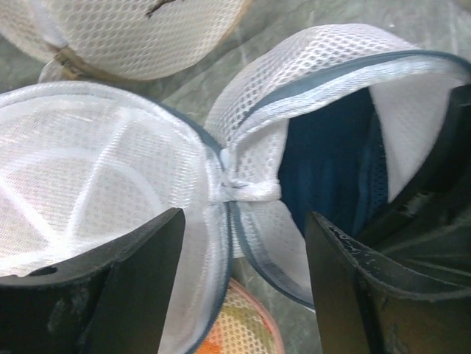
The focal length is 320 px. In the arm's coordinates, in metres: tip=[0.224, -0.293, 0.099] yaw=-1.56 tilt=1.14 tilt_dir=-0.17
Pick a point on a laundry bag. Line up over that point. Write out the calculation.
Laundry bag: pixel (269, 124)
Spot straight below the gripper: (236, 218)
Gap right in the image ≈ 0.007 m
Gap up in the image ≈ 0.041 m
Image right, in the arm's axes = (cos(yaw), sin(yaw)) = (cos(-1.56), sin(-1.56)) = (0.011, -1.000)
Image up, in the arm's axes = (-sin(yaw), cos(yaw)) = (1.000, 0.011)
Move = gap right × image right + gap up × image up = 0.007 × (0.011, -1.000) + 0.041 × (1.000, 0.011) = (0.041, -0.007) m
Goal = tip + move = (0.224, -0.293) + (0.041, -0.007) = (0.265, -0.300) m
Distance to move = √(0.041² + (-0.007)²) = 0.042 m
Lined up to begin with (within 0.02 m)? 0.042 ≥ 0.02, so no
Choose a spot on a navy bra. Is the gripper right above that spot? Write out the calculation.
Navy bra: pixel (332, 158)
Spot straight below the gripper: (236, 218)
Gap right in the image ≈ 0.084 m
Gap up in the image ≈ 0.051 m
Image right, in the arm's axes = (cos(yaw), sin(yaw)) = (cos(-1.56), sin(-1.56)) = (0.011, -1.000)
Image up, in the arm's axes = (-sin(yaw), cos(yaw)) = (1.000, 0.011)
Move = gap right × image right + gap up × image up = 0.084 × (0.011, -1.000) + 0.051 × (1.000, 0.011) = (0.052, -0.083) m
Goal = tip + move = (0.224, -0.293) + (0.052, -0.083) = (0.276, -0.376) m
Distance to move = √(0.052² + (-0.083)²) = 0.098 m
Lined up (within 0.02 m)? 0.098 ≥ 0.02, so no
